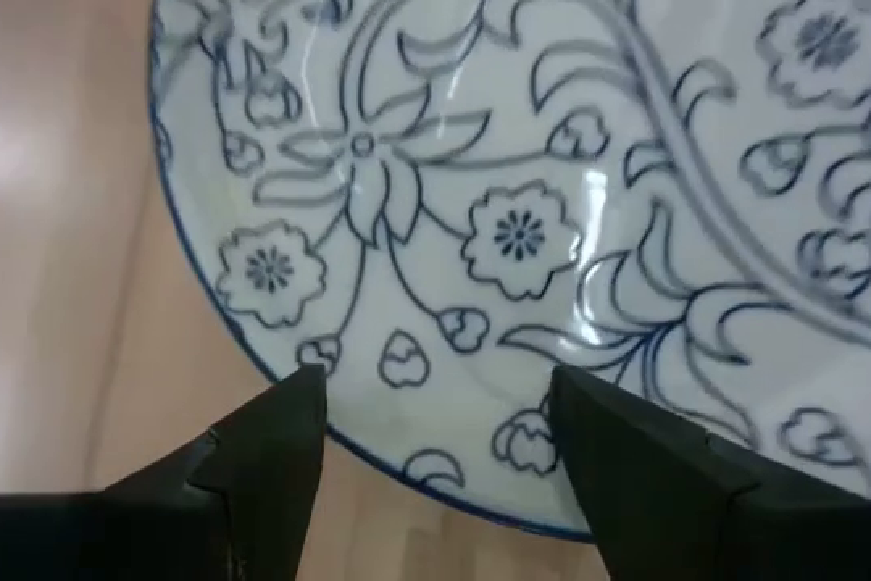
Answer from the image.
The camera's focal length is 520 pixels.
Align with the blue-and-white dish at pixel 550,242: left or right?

Right

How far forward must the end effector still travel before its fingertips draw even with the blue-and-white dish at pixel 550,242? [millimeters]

13mm

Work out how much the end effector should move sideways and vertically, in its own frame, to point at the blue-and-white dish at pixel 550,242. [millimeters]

24mm to the right, 28mm up

